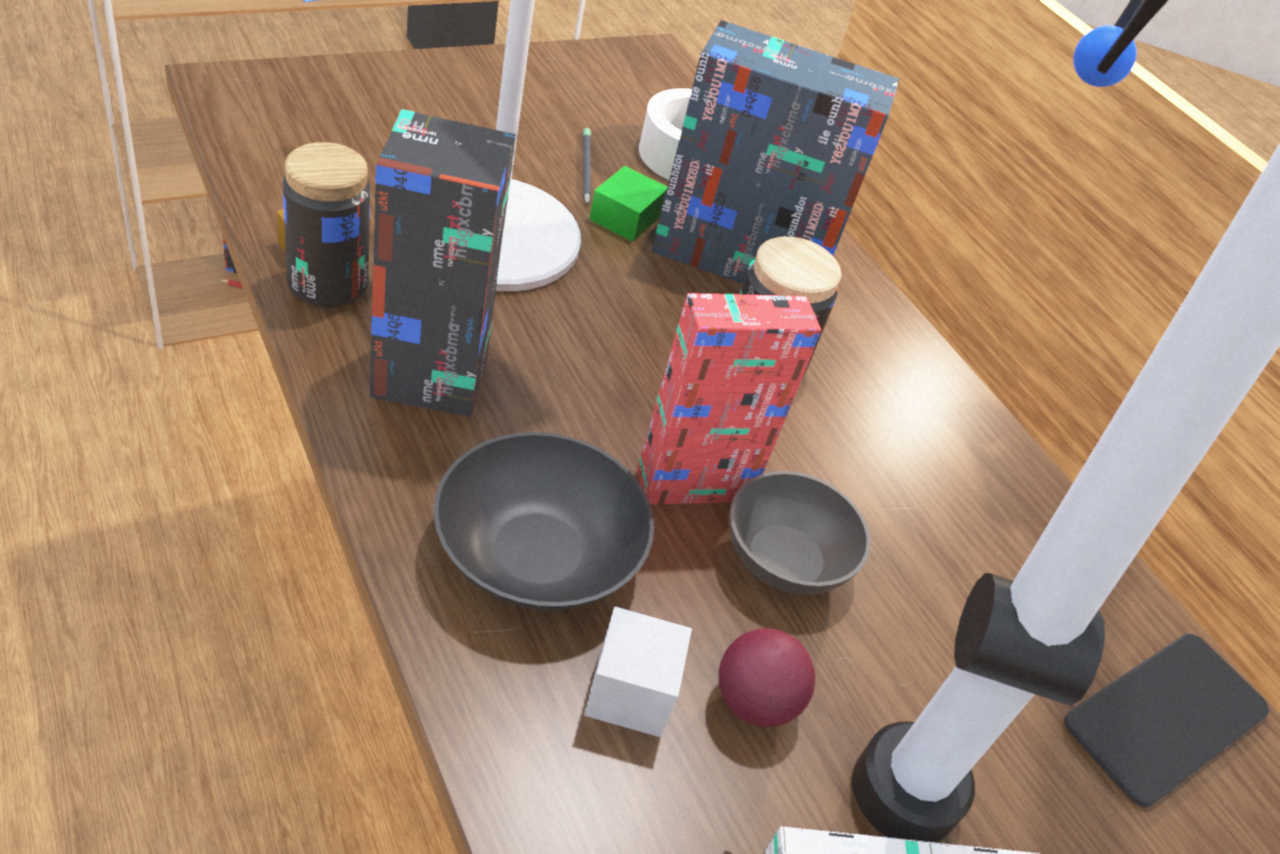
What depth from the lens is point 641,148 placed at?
1167 millimetres

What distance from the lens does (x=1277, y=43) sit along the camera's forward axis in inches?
137.10

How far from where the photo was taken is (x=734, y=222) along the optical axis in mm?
1012

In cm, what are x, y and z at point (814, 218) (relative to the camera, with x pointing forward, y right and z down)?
(98.5, 15.3, -18.3)

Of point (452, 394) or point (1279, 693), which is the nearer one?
point (452, 394)

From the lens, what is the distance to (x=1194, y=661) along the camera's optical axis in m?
0.831

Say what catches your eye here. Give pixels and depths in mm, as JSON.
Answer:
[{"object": "block", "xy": [628, 203], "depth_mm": 1049}, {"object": "box", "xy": [436, 259], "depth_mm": 765}]

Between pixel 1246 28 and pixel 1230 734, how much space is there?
11.121 ft

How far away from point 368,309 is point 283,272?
0.082 m

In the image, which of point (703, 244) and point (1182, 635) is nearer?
point (1182, 635)

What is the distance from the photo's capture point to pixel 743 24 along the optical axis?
3143 millimetres

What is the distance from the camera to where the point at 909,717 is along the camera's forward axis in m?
0.760

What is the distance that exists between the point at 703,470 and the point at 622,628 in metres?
0.165

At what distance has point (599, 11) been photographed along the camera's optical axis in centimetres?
303.1

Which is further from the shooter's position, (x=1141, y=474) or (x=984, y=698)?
(x=984, y=698)

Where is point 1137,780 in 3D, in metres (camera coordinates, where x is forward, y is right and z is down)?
(0.750, 0.332, 0.236)

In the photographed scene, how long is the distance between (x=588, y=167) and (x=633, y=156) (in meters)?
0.065

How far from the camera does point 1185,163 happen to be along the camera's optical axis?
1.110m
